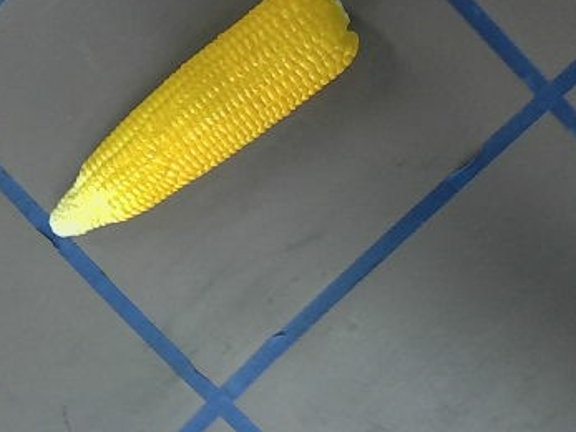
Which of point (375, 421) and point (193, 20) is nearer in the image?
point (193, 20)

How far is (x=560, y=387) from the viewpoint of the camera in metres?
0.416

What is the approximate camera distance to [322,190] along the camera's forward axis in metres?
0.404

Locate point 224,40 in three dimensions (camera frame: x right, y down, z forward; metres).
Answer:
(-0.030, -0.083, 0.360)

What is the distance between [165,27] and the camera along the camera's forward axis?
1.293 ft

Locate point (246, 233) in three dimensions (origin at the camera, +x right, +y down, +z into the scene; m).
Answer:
(-0.022, 0.009, 0.408)

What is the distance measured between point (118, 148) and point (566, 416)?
272 millimetres

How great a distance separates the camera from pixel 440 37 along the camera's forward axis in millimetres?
393

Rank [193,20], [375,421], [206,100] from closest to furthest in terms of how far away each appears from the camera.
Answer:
[206,100] → [193,20] → [375,421]

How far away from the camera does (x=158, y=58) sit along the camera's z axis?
1.301ft

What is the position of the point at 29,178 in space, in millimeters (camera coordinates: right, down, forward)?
(-139, -20, 406)

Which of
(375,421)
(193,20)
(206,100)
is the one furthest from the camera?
(375,421)

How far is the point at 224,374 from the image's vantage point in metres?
0.418

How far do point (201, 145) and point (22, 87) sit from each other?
0.112m

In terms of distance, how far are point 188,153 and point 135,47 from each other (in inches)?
2.94

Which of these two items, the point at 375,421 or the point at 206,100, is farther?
the point at 375,421

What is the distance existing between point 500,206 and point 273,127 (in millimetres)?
125

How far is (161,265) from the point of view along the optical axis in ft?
1.349

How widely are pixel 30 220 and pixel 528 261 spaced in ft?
0.868

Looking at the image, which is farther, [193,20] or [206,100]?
[193,20]

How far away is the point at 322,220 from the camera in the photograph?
0.406m

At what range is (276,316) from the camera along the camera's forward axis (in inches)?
16.28

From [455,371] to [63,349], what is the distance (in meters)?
0.211
